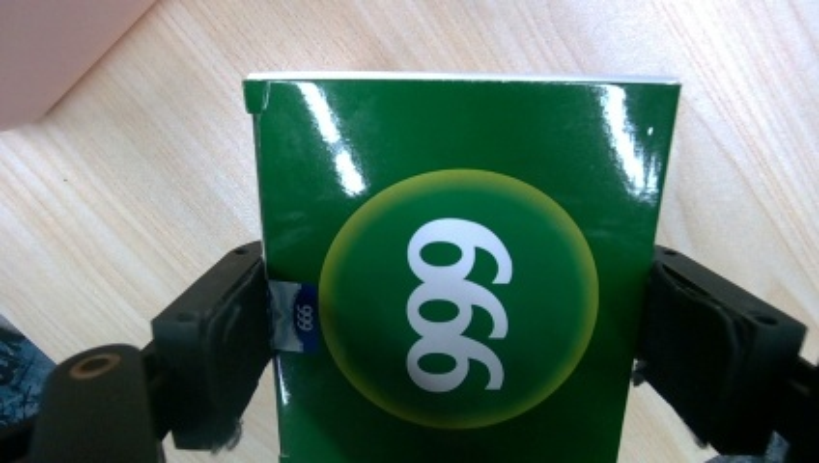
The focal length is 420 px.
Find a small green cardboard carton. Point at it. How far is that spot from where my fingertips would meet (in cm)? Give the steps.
Where the fingertips would meet: at (441, 255), depth ≈ 11.2 cm
Small green cardboard carton: at (462, 188), depth ≈ 7.0 cm
Ahead = object depth - fingertip depth = 7.0 - 11.2 = -4.2 cm
Right of the fingertips ≈ 0.0 cm
Down from the fingertips ≈ -1.4 cm
Total distance = sqrt(ahead^2 + right^2 + down^2) = sqrt((-4.2)^2 + 0.0^2 + (-1.4)^2) = 4.4 cm
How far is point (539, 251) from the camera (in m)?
0.073
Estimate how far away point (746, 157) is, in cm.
14.9
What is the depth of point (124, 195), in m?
0.157
